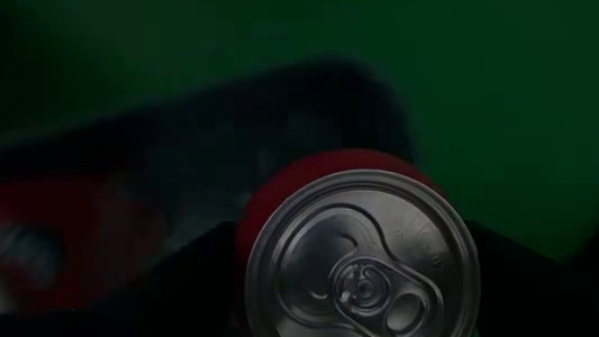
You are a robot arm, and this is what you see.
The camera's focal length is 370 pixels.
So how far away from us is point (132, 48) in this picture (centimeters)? It's 20.8 cm away.
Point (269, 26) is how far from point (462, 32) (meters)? Close to 0.121 m.
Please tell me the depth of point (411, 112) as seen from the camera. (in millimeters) 231 mm.
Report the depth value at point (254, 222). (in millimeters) The depth is 84 mm.
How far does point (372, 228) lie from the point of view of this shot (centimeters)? Close to 8.2 cm.
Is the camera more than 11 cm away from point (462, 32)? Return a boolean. true
